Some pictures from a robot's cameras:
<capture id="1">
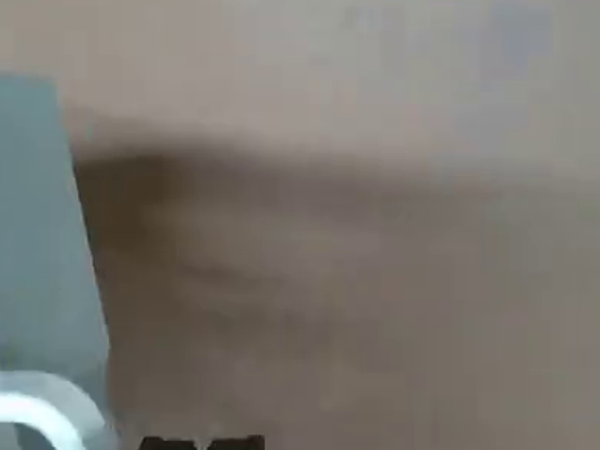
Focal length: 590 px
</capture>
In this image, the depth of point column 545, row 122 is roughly 351 millimetres.
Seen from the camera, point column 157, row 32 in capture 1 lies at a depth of 356 millimetres.
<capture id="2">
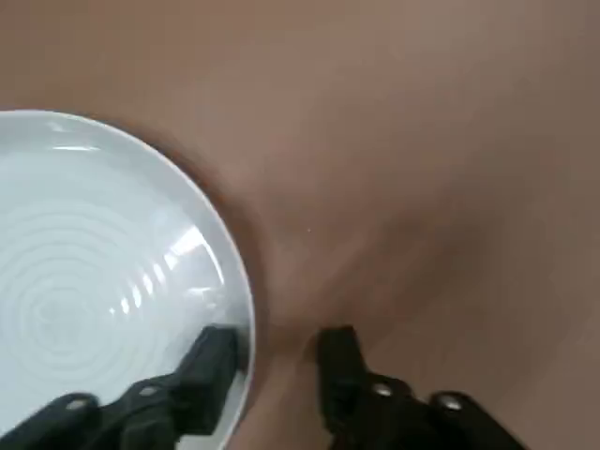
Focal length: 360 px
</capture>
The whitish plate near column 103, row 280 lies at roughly 164 millimetres from the camera.
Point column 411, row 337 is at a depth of 164 millimetres.
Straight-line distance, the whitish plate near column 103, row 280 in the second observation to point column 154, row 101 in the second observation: 85 millimetres.
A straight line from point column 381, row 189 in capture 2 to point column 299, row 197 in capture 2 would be 37 millimetres long.
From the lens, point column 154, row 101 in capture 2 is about 163 millimetres away.
